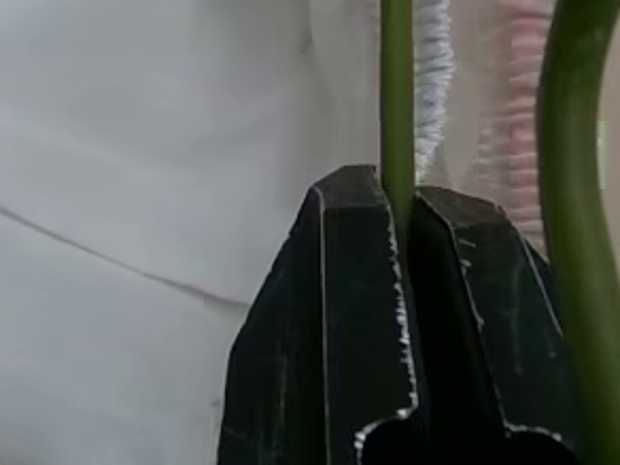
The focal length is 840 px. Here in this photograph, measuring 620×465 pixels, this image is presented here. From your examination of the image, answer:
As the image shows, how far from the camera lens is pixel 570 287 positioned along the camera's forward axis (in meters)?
0.061

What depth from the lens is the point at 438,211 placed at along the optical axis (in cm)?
7.9

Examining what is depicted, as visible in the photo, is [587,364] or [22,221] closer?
[587,364]

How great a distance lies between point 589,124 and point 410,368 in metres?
0.022

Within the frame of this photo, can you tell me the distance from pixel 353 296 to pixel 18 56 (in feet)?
0.550

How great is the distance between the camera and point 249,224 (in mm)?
213

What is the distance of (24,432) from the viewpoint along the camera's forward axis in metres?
0.178

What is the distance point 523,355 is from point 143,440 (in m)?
0.135

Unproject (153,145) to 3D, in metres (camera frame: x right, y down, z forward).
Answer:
(-0.038, -0.022, 0.212)

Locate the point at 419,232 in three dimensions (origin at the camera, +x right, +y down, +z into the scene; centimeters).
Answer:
(1.1, 0.0, 8.1)

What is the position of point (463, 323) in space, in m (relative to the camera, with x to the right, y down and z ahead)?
(0.012, 0.007, 0.066)

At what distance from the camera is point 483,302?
0.066m

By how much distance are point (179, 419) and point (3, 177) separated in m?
0.068

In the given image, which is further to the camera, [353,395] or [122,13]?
[122,13]

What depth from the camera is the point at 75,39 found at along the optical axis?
0.215 meters

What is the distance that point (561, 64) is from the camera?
0.060 metres

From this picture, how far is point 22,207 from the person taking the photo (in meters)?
0.195

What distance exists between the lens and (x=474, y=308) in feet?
0.215

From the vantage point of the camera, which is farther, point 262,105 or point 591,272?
point 262,105

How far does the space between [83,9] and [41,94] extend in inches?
1.08

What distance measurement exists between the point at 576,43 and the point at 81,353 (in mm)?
149
